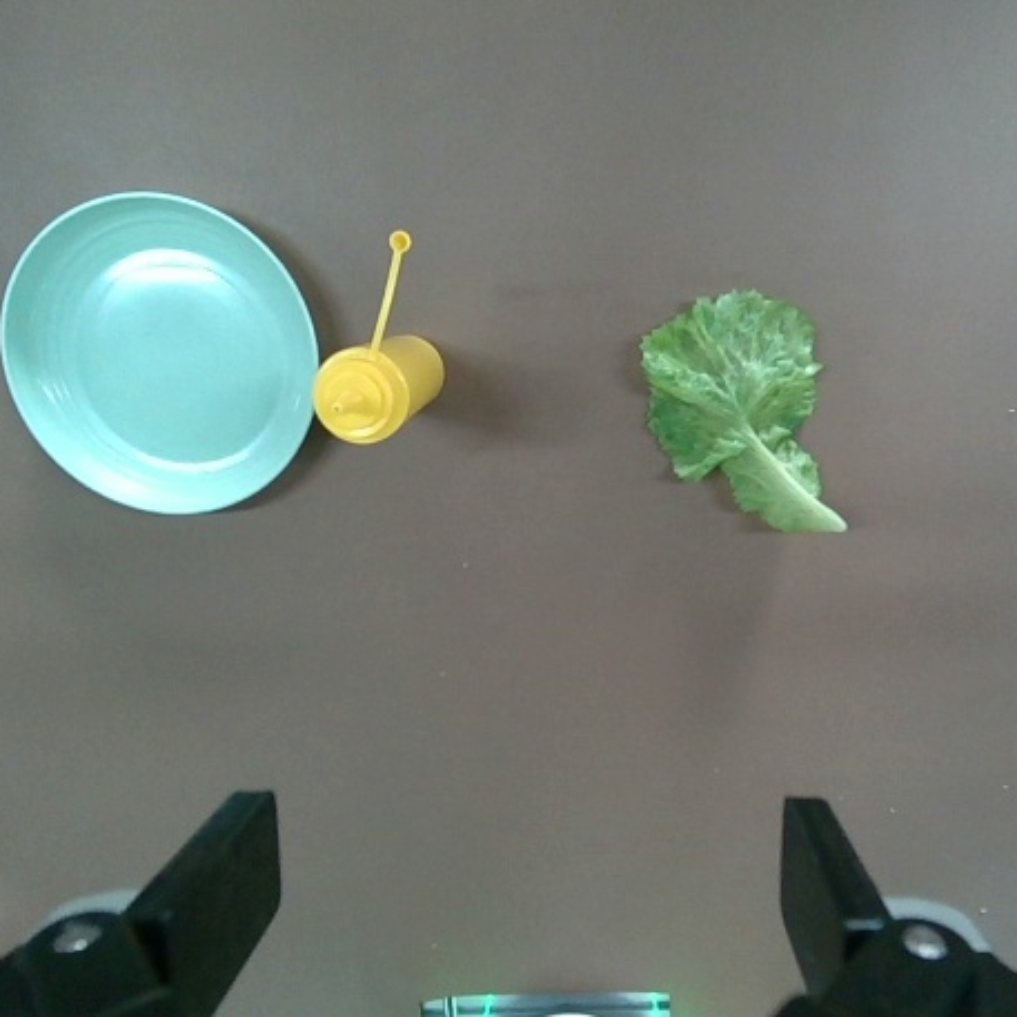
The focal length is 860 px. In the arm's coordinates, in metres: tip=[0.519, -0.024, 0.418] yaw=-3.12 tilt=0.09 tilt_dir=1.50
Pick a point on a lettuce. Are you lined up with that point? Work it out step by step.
Lettuce: pixel (731, 368)
Spot straight below the gripper: (577, 462)
Gap right in the picture ~ 0.099 m
Gap up in the picture ~ 0.062 m
Picture right, in the arm's axes = (cos(yaw), sin(yaw)) = (cos(-3.12), sin(-3.12)) = (-1.000, -0.022)
Picture up, in the arm's axes = (-sin(yaw), cos(yaw)) = (0.022, -1.000)
Move = gap right * picture right + gap up * picture up = 0.099 * (-1.000, -0.022) + 0.062 * (0.022, -1.000) = (-0.098, -0.064) m
Goal = tip + move = (0.519, -0.024) + (-0.098, -0.064) = (0.421, -0.088) m
Length of the move = sqrt((-0.098)**2 + (-0.064)**2) = 0.117 m
Lined up (within 0.02 m)? 0.117 >= 0.02, so no
